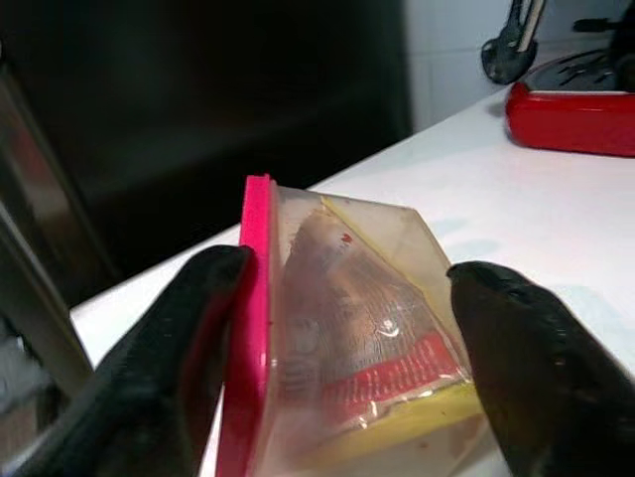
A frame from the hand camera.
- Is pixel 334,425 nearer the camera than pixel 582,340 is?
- No
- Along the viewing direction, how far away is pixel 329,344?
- Pixel 329,344 sits 10.9 cm from the camera.
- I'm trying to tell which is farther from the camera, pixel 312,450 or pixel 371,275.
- Comparing pixel 371,275 and pixel 312,450, the more distant object is pixel 371,275.
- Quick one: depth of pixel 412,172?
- The range from the camera to pixel 412,172 is 34.0 cm.
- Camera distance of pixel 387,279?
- Pixel 387,279 lies at roughly 14.2 cm from the camera.
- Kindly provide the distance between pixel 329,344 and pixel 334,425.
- The estimated distance from pixel 334,425 to pixel 329,344 is 2.1 cm.
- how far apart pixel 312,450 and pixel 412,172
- Taking depth into account, pixel 312,450 and pixel 412,172 are 27.9 cm apart.
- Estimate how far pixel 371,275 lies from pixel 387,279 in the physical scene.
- The distance of pixel 387,279 from pixel 371,275 is about 0.6 cm.
